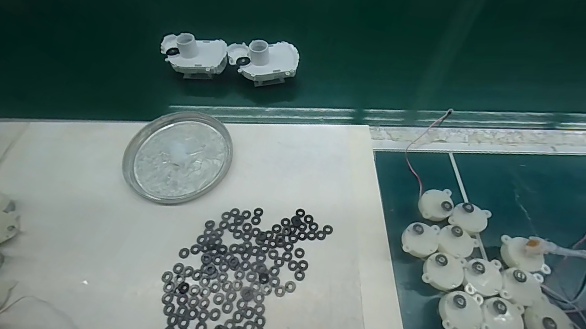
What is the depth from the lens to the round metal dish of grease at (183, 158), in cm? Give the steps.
Opposite edges: (122, 159), (232, 159)
Actual size across the view ≈ 14.0 cm
Apparent size = 232 - 122 = 110 px
Focal length ≈ 280 px
Distance = focal length · actual size / apparent size = 280 · 14.0 / 110 = 35.6 cm
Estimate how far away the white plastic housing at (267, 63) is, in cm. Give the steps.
Opposite edges: (228, 63), (298, 52)
Actual size across the view ≈ 10.7 cm
Apparent size = √((298 - 228)² + (63 - 52)²) = 71 px
Distance = focal length · actual size / apparent size = 280 · 10.7 / 71 = 42.2 cm
